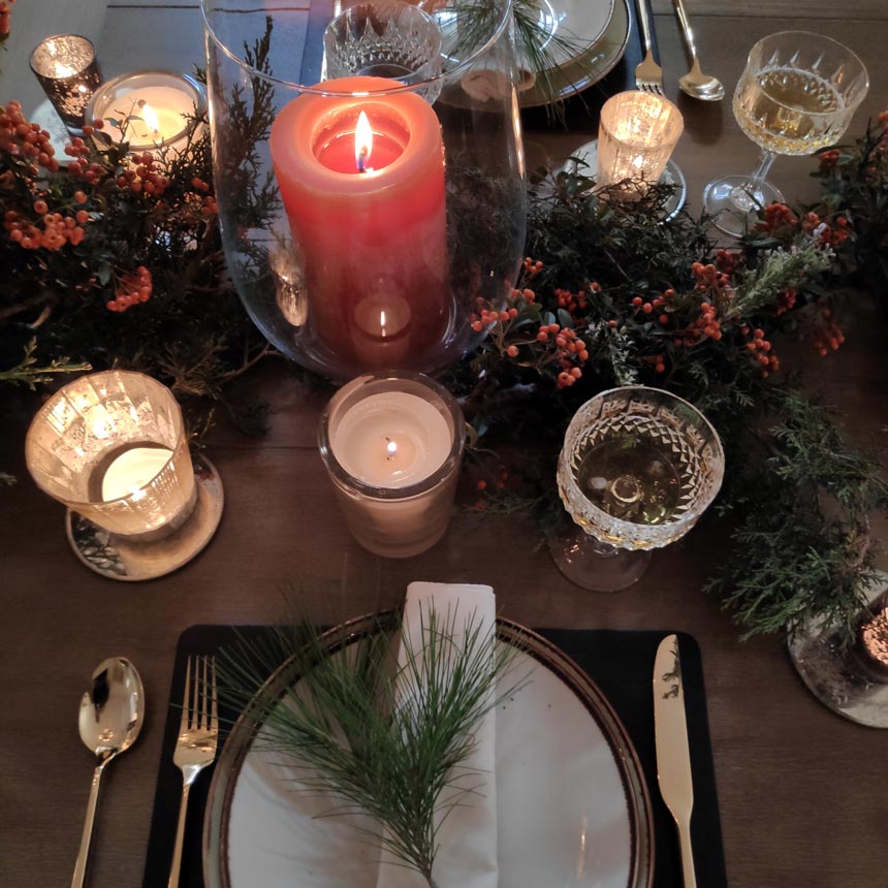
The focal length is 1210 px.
The cut crystal wine glass at (632, 483) lies at roughly 751 millimeters from the camera.
Going straight from the lit tealight candle at (394, 460) to the cut crystal wine glass at (632, 483) covers 149 millimeters.
The glass of wine at (786, 114) is at a depth of 824 millimeters.
Relative to the camera, the gold rimmed candle holder at (124, 474) sits at a depth of 763 millimeters.
A string stretched from the glass of wine at (786, 114) to the gold rimmed candle holder at (124, 474) would measure 503 millimeters.
The point at (45, 563) lies at a distance from the point at (540, 467) of about 318 millimeters.
From the lens, the point at (45, 563) is about 761 millimeters away.
